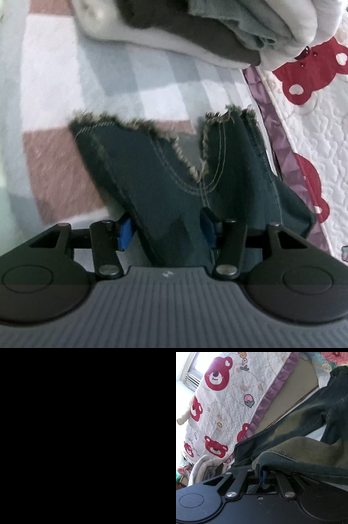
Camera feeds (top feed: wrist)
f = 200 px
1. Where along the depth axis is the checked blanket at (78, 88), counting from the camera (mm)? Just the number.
157
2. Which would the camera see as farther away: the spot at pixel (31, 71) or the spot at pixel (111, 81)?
spot at pixel (111, 81)
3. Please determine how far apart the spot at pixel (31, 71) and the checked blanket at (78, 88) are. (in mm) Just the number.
50
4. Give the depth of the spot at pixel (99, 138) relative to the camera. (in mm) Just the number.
149
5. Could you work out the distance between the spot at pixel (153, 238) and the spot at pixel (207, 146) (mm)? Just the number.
140
